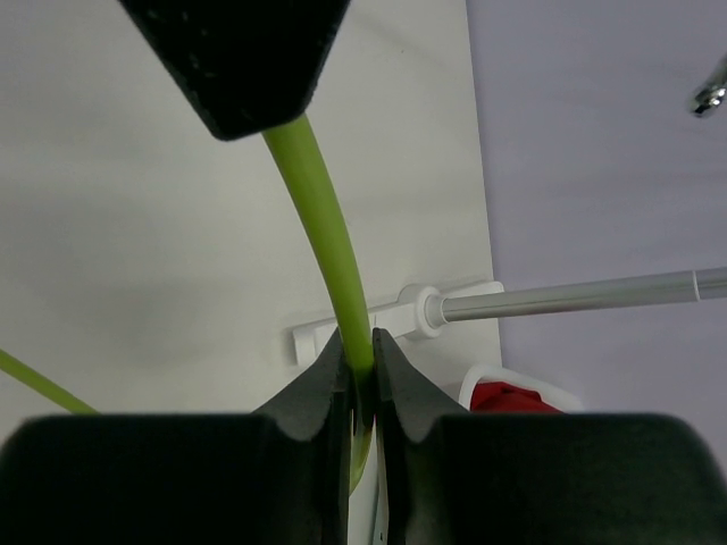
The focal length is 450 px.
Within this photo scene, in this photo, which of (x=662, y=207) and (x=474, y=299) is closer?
(x=474, y=299)

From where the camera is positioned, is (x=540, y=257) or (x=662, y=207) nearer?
(x=662, y=207)

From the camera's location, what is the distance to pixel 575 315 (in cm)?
59.3

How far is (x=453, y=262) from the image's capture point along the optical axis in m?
0.562

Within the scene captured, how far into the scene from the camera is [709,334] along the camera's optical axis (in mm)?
501

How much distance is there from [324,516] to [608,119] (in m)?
0.618

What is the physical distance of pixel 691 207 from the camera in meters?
0.503

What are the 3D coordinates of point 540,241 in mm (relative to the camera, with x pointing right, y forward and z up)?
(238, 615, 50)

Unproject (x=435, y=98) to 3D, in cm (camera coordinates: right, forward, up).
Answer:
(8.5, 55.9, 22.6)

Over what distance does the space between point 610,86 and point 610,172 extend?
0.343 ft

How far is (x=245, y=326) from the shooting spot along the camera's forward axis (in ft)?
1.050

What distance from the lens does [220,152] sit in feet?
1.030

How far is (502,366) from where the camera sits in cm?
66.4

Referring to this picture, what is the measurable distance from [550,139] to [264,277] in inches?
17.92

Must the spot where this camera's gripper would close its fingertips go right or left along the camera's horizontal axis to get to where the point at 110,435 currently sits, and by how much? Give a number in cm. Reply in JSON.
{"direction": "left", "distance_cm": 1.8}

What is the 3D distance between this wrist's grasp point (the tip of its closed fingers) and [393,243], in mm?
323

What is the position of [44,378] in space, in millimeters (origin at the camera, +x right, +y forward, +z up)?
(-165, 224, -52)

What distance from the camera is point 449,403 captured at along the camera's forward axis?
8.3 cm

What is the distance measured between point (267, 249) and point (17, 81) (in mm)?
173

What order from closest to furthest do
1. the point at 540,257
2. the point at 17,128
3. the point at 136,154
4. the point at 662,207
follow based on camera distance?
the point at 17,128 → the point at 136,154 → the point at 662,207 → the point at 540,257

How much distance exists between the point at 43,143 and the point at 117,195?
43mm

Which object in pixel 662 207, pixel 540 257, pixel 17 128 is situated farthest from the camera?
pixel 540 257

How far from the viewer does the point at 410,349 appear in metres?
0.476

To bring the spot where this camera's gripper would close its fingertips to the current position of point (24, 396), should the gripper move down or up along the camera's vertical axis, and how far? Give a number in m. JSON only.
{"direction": "down", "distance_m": 0.040}

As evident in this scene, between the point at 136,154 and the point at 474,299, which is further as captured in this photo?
the point at 474,299

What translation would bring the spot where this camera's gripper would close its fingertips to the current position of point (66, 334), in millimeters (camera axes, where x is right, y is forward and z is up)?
(-158, 84, -11)

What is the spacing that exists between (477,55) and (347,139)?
13.90 inches
